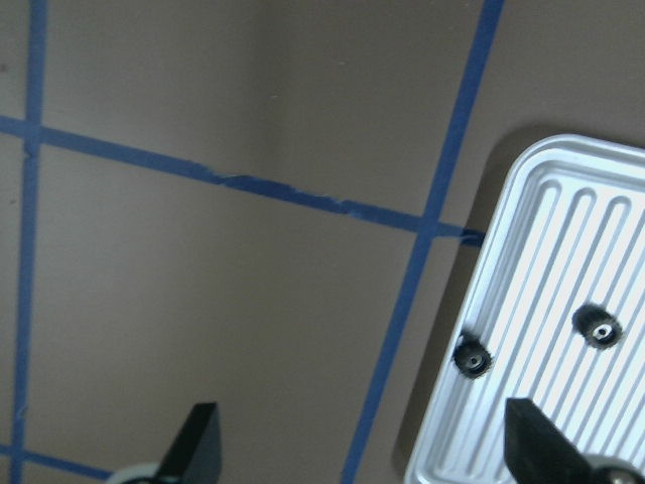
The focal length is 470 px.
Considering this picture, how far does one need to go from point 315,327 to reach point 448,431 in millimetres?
115

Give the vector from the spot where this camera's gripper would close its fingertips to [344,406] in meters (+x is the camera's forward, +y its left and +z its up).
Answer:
(0.156, -0.001, -0.054)

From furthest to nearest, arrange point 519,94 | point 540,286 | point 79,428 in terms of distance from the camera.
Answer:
point 79,428
point 540,286
point 519,94

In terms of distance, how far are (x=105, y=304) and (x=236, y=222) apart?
0.350ft

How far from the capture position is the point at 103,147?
274 millimetres

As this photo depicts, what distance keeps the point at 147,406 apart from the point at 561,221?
29.5 centimetres

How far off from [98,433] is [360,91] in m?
0.298

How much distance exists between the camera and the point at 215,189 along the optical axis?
10.91 inches

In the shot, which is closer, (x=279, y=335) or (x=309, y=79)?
(x=309, y=79)

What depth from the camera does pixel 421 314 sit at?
292 mm

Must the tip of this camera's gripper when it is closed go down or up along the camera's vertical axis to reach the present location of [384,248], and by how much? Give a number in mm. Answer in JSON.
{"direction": "up", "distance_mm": 54}

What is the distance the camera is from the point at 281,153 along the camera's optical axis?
10.56 inches

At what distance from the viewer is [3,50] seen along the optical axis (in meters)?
0.262

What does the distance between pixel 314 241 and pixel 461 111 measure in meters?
0.110

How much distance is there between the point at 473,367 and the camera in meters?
0.285

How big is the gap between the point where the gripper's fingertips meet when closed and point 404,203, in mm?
142

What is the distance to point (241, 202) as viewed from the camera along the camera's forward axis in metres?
0.278

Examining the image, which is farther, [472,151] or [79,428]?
[79,428]

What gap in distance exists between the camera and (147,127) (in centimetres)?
26.9

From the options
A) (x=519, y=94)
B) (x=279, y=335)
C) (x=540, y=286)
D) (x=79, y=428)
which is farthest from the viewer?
(x=79, y=428)

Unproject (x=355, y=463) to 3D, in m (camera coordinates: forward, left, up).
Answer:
(0.330, -0.022, -0.156)

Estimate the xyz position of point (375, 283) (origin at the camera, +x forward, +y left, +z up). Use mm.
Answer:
(288, -31, -26)

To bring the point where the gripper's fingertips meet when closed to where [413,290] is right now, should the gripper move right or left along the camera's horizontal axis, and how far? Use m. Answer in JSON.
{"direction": "right", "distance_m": 0.043}

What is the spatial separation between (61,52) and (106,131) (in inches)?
1.86

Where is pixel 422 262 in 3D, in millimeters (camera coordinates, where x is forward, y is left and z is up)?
(282, -59, -12)

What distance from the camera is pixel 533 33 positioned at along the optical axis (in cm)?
24.0

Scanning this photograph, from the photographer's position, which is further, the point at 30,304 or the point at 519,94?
the point at 30,304
